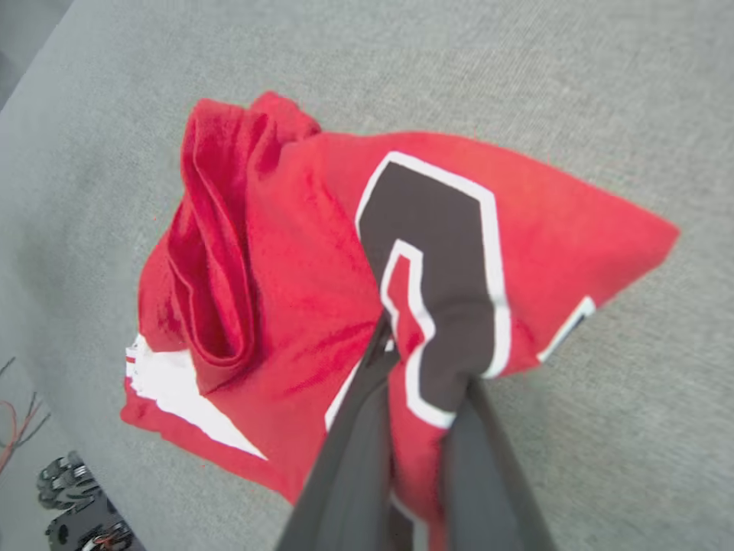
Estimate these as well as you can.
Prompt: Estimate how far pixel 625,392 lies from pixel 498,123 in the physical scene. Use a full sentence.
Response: In the real scene, pixel 498,123 and pixel 625,392 are separated by 0.127 m, point to point.

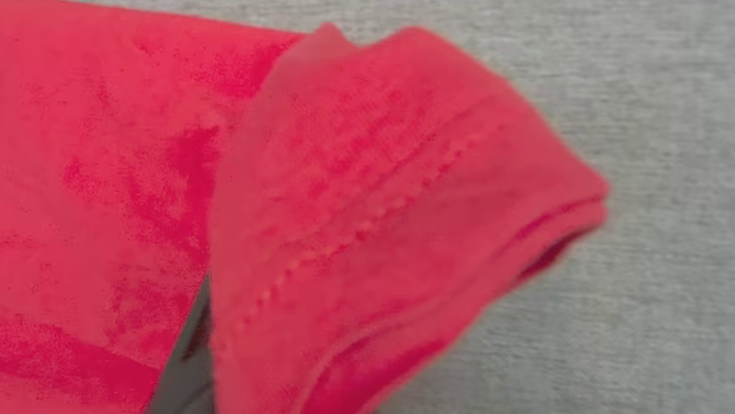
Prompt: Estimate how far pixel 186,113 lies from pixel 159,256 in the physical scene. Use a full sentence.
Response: In the real scene, pixel 159,256 and pixel 186,113 are separated by 0.037 m, point to point.

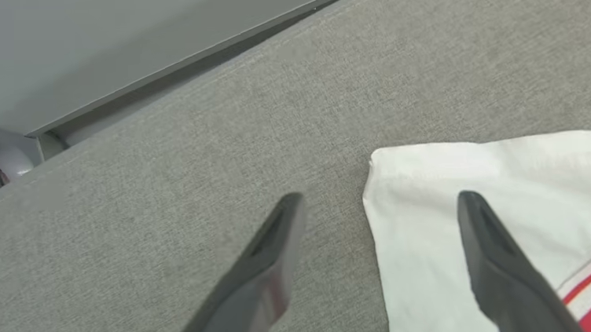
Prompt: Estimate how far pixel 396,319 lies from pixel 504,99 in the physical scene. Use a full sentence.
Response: In the real scene, pixel 504,99 and pixel 396,319 are separated by 0.131 m, point to point.

